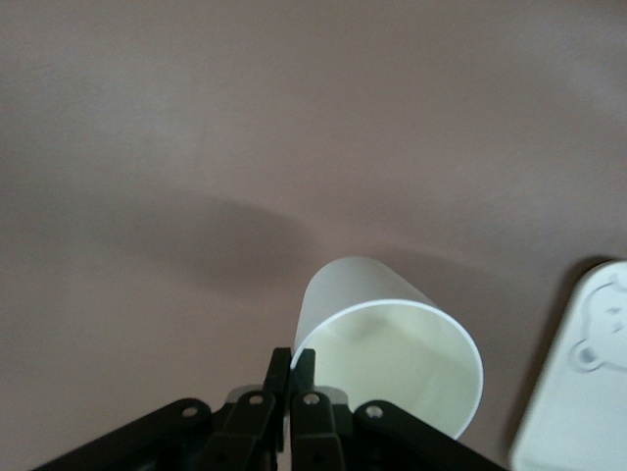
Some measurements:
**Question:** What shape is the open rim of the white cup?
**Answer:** Round

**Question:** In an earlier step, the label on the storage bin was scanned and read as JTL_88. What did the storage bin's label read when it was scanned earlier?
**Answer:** The storage bin's label read JTL_88.

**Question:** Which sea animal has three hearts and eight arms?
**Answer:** An octopus

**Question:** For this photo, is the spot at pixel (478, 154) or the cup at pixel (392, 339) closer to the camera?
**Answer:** The cup at pixel (392, 339)

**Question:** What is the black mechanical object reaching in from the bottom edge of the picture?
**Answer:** A gripper

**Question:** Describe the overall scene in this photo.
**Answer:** A black gripper reaches in from the bottom, right up against the rim of a white cup. The background is a plain brownish-grey surface with soft shadows. At the right edge is part of a white object with rounded corners and a cartoon bear design.

